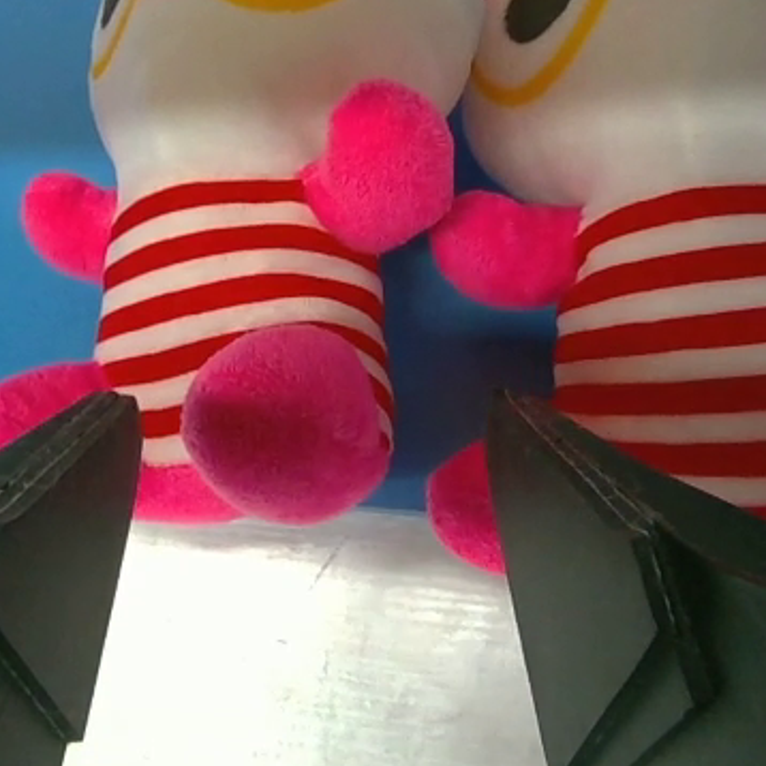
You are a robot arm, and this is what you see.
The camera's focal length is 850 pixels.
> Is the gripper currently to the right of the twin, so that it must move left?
No.
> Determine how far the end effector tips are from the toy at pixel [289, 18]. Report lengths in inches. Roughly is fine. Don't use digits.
Four inches.
